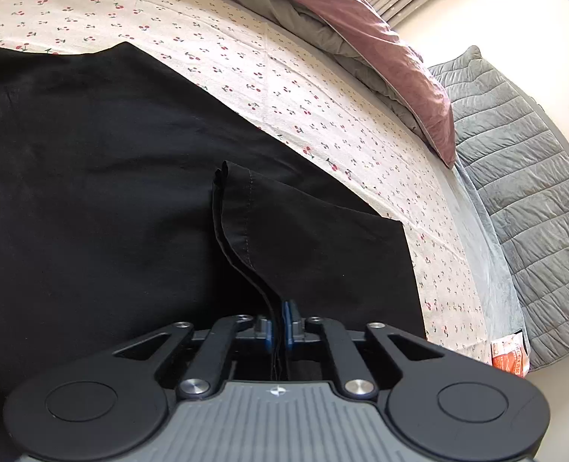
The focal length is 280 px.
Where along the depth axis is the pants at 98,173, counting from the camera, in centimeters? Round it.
12 centimeters, roughly.
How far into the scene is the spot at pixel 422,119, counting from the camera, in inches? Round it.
30 inches, roughly.
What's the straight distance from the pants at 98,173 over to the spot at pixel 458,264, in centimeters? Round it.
That's roughly 60 centimeters.
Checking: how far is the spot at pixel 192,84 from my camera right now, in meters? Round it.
0.20 meters, roughly.
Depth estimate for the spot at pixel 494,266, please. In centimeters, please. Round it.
Roughly 83 centimeters from the viewpoint.
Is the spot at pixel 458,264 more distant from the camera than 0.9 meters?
nope
